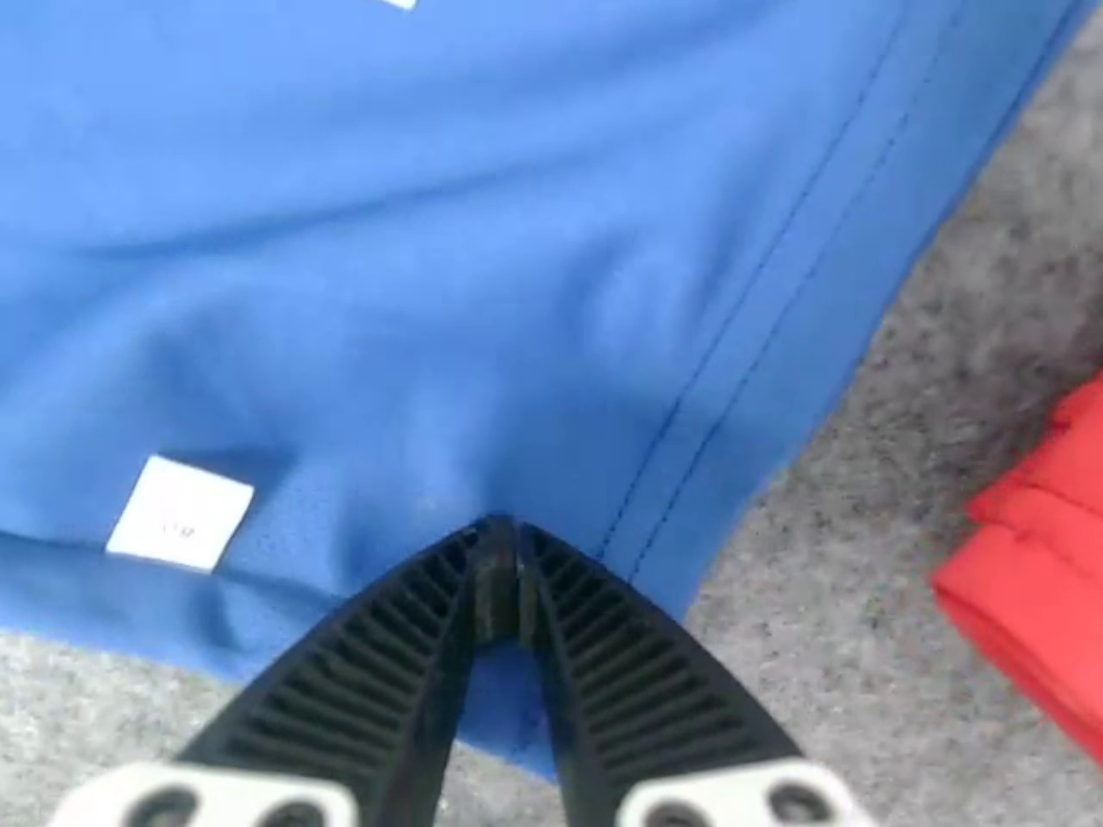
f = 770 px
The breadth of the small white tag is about 1.6 centimeters.
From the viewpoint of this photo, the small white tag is 12.2 centimeters away.
